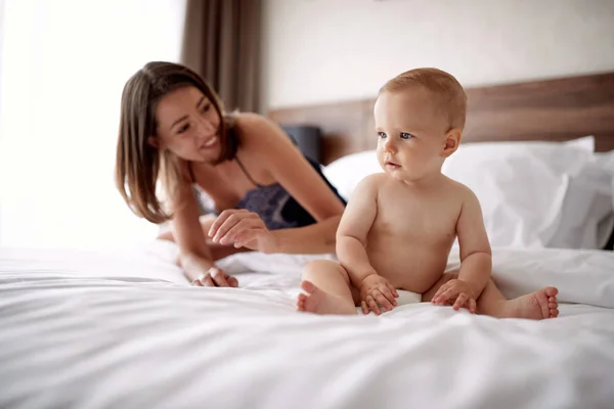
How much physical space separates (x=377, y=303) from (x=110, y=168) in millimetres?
1764

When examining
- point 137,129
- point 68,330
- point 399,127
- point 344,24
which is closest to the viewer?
point 68,330

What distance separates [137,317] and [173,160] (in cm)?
89

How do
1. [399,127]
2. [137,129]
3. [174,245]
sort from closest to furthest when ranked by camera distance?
1. [399,127]
2. [137,129]
3. [174,245]

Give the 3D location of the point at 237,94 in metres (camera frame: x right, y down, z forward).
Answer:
(-0.44, -0.70, 3.00)

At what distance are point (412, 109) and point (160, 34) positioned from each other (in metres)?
2.11

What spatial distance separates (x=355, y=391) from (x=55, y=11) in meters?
2.28

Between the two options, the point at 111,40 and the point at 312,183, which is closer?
the point at 312,183

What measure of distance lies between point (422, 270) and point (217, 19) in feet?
8.11

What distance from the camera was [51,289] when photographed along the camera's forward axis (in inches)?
27.2

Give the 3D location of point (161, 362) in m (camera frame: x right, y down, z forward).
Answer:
(-0.15, 0.16, 0.49)

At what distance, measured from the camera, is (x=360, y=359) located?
474 mm

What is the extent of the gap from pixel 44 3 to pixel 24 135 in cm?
60

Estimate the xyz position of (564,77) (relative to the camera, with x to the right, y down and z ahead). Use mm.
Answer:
(1051, -520, 1919)

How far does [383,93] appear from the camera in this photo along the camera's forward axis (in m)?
0.83

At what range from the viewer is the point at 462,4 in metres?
2.05

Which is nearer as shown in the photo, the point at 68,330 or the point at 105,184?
the point at 68,330

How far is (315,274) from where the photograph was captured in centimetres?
79

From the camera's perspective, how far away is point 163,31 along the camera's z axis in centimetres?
253

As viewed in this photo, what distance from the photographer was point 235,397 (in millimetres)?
431

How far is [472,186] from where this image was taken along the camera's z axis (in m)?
1.55

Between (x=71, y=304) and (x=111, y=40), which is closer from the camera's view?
(x=71, y=304)

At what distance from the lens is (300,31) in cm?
274
